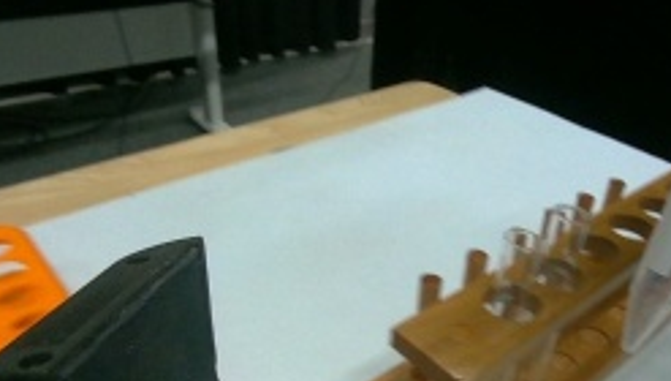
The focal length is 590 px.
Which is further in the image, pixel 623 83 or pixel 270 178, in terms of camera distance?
pixel 623 83

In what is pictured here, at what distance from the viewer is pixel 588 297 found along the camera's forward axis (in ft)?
0.73

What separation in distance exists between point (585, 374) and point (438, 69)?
4.141 ft

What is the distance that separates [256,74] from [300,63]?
0.23 meters

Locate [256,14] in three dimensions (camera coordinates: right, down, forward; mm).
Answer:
(-296, -679, 2437)

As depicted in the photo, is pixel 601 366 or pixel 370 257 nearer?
pixel 601 366

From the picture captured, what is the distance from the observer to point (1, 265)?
29.7cm

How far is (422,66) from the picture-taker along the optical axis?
152.2 centimetres

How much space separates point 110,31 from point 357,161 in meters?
1.42

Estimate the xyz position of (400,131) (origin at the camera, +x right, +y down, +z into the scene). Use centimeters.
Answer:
(6.2, -5.4, 55.4)

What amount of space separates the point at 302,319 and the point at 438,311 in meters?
0.14

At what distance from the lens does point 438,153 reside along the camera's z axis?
516 mm

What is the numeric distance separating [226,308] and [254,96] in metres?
2.00

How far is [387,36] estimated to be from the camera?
1603 mm

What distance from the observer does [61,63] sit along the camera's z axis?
1682 millimetres

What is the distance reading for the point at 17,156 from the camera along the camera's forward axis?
179.7 centimetres

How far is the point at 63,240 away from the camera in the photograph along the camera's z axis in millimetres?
393

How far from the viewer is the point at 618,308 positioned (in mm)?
315

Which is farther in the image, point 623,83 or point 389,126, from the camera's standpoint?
point 623,83

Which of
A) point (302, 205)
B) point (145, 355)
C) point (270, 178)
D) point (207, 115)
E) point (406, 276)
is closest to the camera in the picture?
point (145, 355)

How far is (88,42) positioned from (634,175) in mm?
1546

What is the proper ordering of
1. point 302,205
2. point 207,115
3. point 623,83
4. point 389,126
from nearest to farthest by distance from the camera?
point 302,205 < point 389,126 < point 623,83 < point 207,115

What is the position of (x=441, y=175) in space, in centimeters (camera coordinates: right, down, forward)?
(8.8, -1.2, 48.3)
